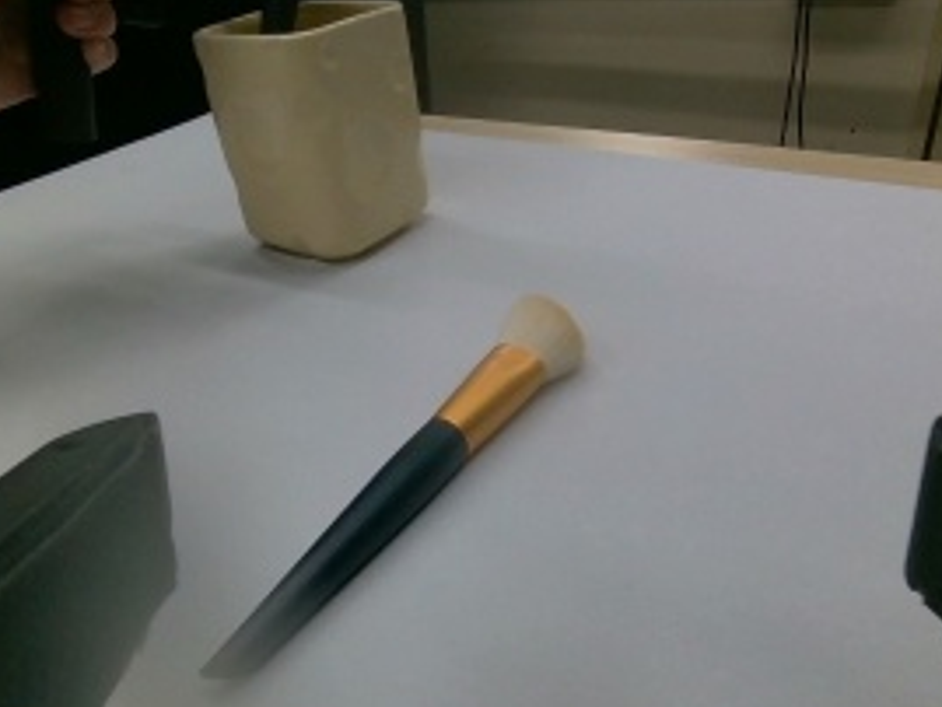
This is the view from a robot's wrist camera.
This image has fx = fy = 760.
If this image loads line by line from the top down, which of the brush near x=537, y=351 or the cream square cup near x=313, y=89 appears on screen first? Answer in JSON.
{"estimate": "the cream square cup"}

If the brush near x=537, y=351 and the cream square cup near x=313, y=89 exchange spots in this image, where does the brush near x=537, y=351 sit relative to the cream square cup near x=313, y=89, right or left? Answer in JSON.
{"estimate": "left"}

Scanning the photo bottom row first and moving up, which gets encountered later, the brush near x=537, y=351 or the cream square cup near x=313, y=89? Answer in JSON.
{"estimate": "the cream square cup"}

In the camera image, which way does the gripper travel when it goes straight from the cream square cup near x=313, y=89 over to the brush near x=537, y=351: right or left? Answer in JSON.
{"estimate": "right"}

